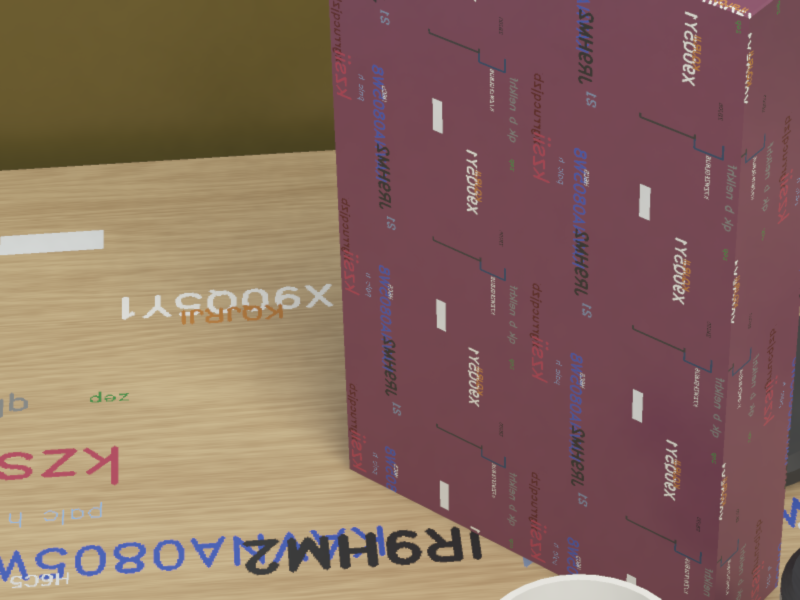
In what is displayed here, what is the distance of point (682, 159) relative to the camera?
1072 millimetres

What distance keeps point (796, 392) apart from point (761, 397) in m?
0.172

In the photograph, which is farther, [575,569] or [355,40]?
[575,569]

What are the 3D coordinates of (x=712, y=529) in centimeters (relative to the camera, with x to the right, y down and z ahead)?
(12.9, 9.4, 116.6)

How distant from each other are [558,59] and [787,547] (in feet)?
0.941

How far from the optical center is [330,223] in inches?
57.64

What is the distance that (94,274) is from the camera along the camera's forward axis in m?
1.433

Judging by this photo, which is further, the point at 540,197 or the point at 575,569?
the point at 575,569

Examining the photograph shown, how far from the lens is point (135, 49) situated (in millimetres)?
1491

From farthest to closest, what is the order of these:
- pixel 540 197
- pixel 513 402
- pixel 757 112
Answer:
pixel 513 402, pixel 540 197, pixel 757 112

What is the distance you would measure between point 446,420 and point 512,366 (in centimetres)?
5.9

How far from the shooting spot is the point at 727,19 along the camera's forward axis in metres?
1.023

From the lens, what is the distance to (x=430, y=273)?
1200mm

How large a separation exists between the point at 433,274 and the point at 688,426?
0.132m

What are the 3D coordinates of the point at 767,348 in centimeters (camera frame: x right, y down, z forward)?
(14.7, 1.9, 113.5)

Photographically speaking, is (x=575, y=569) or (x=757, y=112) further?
(x=575, y=569)

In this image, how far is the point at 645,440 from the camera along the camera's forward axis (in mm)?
1165

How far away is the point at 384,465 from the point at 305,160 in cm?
27.2

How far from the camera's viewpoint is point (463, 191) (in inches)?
45.70

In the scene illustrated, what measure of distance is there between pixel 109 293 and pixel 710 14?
1.577ft

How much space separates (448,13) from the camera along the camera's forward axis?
43.87 inches

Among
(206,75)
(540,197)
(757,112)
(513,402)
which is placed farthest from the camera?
(206,75)

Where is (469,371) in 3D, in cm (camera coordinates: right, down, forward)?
(3.0, 3.1, 121.6)
